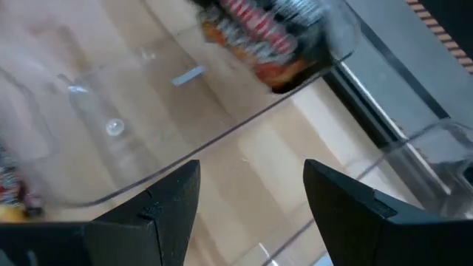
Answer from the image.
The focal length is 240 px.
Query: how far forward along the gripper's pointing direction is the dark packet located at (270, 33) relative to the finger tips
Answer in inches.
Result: 4
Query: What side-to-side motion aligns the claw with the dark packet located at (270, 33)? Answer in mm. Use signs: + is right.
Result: 15
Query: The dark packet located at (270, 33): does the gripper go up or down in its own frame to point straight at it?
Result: up
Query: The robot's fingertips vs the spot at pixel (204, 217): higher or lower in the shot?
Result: higher
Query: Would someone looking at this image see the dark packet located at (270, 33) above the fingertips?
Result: yes
